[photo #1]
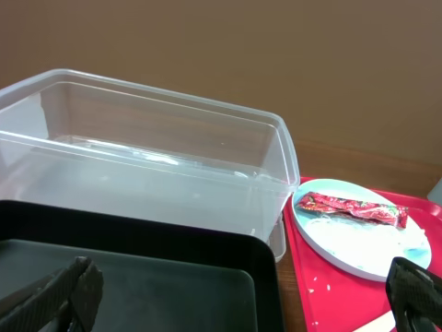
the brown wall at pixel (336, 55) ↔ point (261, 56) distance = 14.2 cm
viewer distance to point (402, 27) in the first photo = 52.0 cm
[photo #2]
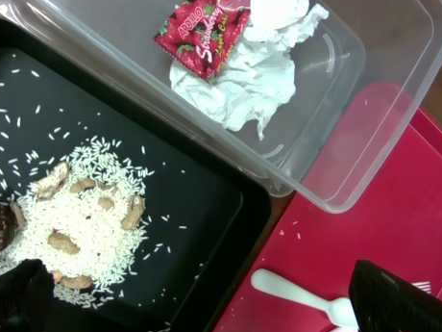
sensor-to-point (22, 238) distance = 24.3 cm
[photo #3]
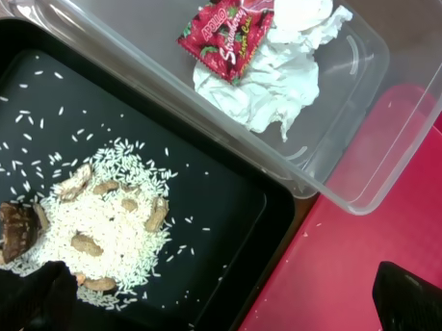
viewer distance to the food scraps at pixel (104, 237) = 26.3 cm
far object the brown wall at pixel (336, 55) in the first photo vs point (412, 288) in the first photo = the brown wall at pixel (336, 55) in the first photo
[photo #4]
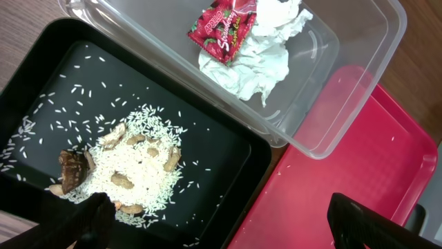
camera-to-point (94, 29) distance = 20.4 cm
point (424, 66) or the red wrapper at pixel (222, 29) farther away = point (424, 66)
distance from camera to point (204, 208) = 30.2 cm
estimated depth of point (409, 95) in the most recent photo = 39.8 cm
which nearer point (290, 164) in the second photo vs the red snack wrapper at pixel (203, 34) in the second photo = the red snack wrapper at pixel (203, 34) in the second photo
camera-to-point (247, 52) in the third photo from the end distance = 27.6 cm
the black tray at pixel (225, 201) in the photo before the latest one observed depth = 29.8 cm
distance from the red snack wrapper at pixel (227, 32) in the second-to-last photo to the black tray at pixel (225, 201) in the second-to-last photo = 14.9 cm
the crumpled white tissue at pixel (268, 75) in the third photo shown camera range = 27.9 cm
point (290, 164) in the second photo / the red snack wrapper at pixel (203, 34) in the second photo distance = 15.3 cm
